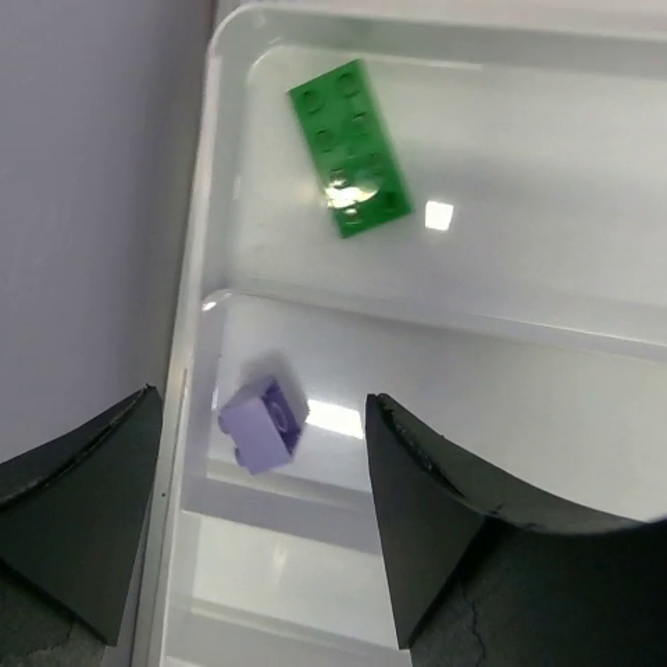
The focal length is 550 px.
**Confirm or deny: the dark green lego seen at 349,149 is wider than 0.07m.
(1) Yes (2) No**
2

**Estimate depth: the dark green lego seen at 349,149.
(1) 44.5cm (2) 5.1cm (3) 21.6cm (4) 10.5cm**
3

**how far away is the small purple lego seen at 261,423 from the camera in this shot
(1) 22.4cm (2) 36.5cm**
1

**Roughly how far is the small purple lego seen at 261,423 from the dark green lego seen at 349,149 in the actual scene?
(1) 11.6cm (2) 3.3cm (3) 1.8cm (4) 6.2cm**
1

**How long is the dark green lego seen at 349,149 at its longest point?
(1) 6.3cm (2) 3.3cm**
1

